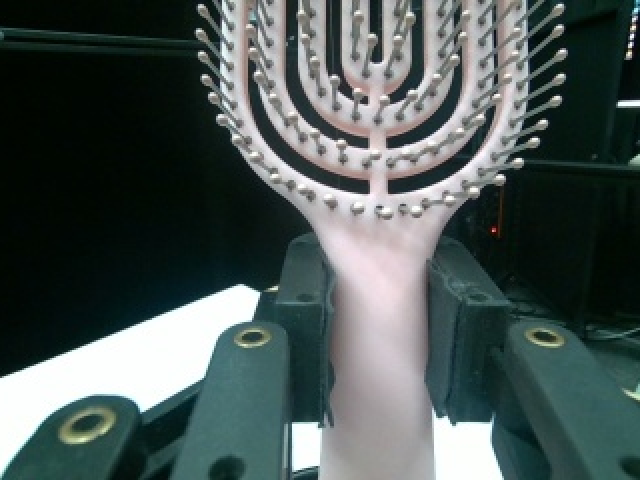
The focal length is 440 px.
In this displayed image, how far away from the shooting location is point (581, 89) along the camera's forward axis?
1.289 m

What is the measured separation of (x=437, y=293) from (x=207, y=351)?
0.381m

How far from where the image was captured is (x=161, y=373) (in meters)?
0.397

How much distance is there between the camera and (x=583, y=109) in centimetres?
129.0

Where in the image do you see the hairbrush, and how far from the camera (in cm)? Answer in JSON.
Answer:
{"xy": [377, 301], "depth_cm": 9.1}

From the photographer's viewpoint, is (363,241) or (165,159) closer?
(363,241)

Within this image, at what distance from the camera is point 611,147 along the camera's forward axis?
121.8 cm

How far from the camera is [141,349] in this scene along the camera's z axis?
0.437 meters

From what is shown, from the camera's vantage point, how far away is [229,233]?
1233mm

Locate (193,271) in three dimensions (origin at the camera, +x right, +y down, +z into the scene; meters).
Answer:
(-0.337, 0.083, 1.171)

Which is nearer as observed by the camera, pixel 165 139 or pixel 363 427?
pixel 363 427

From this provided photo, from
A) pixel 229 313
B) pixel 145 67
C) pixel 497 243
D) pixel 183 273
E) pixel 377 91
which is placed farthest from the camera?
pixel 497 243

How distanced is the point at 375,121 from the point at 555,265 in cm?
171.4

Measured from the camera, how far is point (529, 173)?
97.0 centimetres

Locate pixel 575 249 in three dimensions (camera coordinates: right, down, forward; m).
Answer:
(0.869, 0.031, 1.444)

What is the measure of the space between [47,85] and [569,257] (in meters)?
1.574

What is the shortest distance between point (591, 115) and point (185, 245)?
4.021 feet

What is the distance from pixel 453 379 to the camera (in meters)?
0.079
